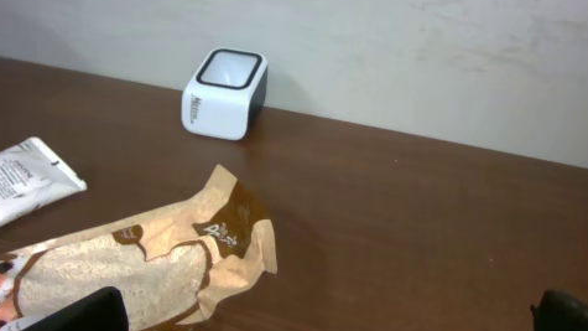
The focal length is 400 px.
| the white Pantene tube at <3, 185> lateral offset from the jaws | 28.5 cm to the left |
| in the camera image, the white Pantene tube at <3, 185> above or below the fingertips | above |
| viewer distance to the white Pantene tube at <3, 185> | 34.9 cm |
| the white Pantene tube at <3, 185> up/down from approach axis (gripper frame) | 9.1 cm down |
